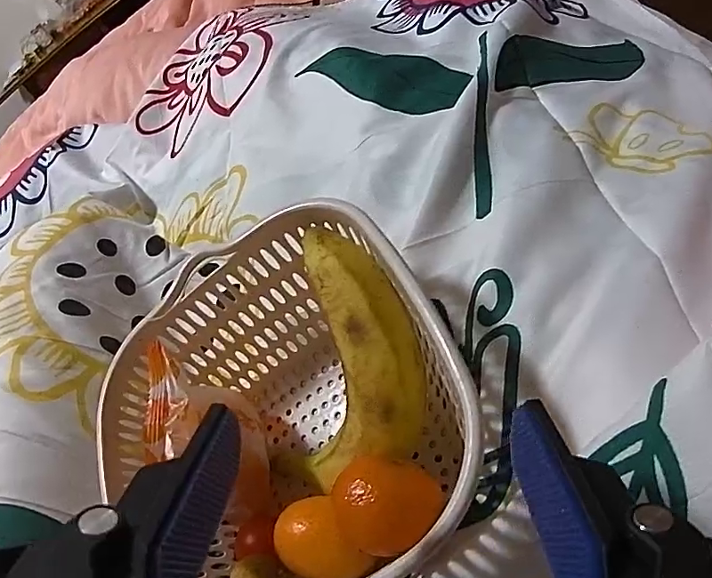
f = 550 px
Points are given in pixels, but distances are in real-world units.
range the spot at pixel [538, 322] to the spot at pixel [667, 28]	416 mm
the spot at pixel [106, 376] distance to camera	255 mm
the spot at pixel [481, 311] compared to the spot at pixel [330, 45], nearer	the spot at pixel [481, 311]
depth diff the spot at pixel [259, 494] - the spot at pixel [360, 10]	-309 mm
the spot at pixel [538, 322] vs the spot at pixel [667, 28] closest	the spot at pixel [538, 322]
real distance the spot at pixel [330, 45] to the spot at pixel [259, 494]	330 mm
